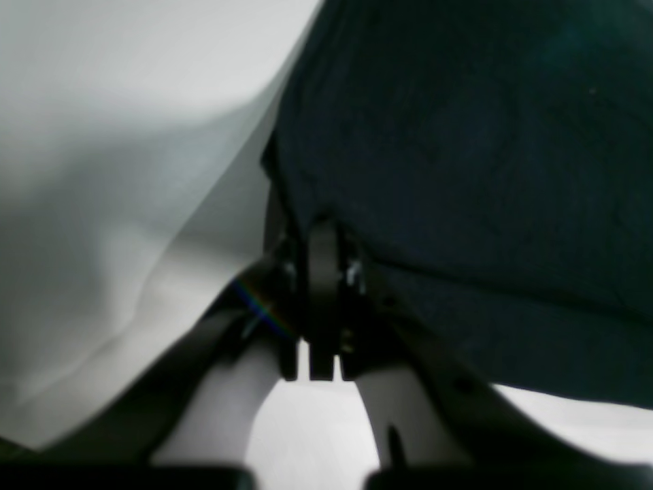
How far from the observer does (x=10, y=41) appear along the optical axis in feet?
0.645

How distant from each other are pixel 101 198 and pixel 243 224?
76 mm

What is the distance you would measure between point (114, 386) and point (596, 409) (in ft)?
0.861

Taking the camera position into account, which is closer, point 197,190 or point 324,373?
point 324,373

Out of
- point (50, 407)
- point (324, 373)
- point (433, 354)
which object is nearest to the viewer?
point (433, 354)

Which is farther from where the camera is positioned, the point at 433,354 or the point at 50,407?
the point at 50,407

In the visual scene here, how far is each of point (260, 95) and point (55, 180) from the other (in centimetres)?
12.2

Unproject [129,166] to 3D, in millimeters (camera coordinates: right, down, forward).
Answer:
(-108, -43, 199)

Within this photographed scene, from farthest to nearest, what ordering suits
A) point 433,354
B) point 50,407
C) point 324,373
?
point 50,407 → point 324,373 → point 433,354

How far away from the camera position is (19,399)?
0.563ft

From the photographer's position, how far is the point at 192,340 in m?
0.069

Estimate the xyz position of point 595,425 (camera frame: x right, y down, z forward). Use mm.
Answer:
(152, 102, 211)

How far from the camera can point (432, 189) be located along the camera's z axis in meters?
0.207

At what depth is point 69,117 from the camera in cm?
19.7

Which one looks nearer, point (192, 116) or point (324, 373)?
point (324, 373)

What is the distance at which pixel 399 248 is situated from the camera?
0.664 feet

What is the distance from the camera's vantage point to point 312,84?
0.649ft

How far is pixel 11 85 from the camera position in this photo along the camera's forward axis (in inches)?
7.60

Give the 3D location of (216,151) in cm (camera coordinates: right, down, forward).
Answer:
(-6.3, -5.4, 21.0)

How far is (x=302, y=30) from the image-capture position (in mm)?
233

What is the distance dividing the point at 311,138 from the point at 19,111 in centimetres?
15.8

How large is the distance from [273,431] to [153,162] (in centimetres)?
15.9
